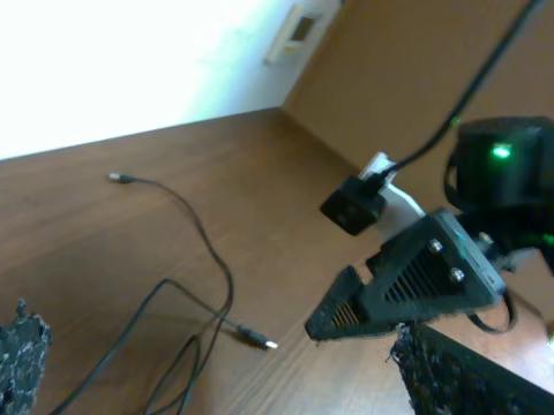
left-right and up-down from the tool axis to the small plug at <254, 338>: Right 1.1 inches, then down 9.9 inches.
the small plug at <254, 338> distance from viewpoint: 16.9 inches.
